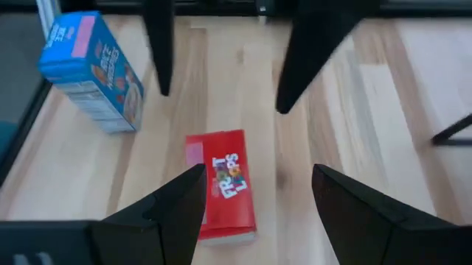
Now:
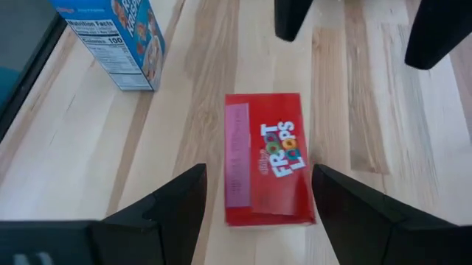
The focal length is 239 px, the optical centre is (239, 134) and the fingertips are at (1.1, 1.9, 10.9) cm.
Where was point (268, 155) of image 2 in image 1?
[218, 182]
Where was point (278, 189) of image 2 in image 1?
[226, 207]
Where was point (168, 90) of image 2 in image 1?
[148, 130]
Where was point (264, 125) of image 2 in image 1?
[214, 158]
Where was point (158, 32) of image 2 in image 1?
[136, 80]
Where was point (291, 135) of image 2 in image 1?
[236, 164]
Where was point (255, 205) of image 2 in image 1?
[210, 222]
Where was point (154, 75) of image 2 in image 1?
[135, 117]
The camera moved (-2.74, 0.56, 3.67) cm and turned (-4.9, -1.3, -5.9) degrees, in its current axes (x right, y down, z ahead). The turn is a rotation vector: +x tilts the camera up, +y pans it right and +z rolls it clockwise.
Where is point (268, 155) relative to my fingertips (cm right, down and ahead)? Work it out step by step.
In image 1: (218, 182)
Lens distortion: small
Corrected for the turn = (218, 182) rotated by (4.9, 1.3, 5.9) degrees = (220, 159)
Shift in x = 220 - 268 = -48 px
Pixels from centre = 220 - 239 = -19 px
Depth = (focal length * move right - pixels from centre * move ahead) / shift = (239 * (-2.74) - (-19) * 3.67) / (-48) = (-654.86 - (-69.73)) / (-48) = -585.13 / (-48) = 12.2 cm
Right of the camera = (x - centre x) * depth / focal length = (268 - 239) * 12.2 / 239 = 1.5 cm
Down from the camera = (y - centre y) * depth / focal length = (155 - 134) * 12.2 / 239 = 1.1 cm
Offset = (right, down, depth) - fingertips = (1.5, 1.1, 12.2) - (1.1, 1.9, 10.9) = (0.4, -0.8, 1.3) cm
Between the fingers? maybe
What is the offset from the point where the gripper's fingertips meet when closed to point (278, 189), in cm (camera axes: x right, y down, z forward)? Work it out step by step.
In image 1: (226, 207)
Lens distortion: small
Corrected for the turn = (226, 207) rotated by (4.9, 1.3, 5.9) degrees = (225, 184)
Shift in x = 225 - 278 = -53 px
Pixels from centre = 225 - 239 = -14 px
Depth = (focal length * move right - pixels from centre * move ahead) / shift = (239 * (-2.74) - (-14) * 3.67) / (-53) = (-654.86 - (-51.38)) / (-53) = -603.48 / (-53) = 11.4 cm
Right of the camera = (x - centre x) * depth / focal length = (278 - 239) * 11.4 / 239 = 1.9 cm
Down from the camera = (y - centre y) * depth / focal length = (189 - 134) * 11.4 / 239 = 2.6 cm
Offset = (right, down, depth) - fingertips = (1.9, 2.6, 11.4) - (1.1, 1.9, 10.9) = (0.8, 0.7, 0.5) cm
Between the fingers? yes
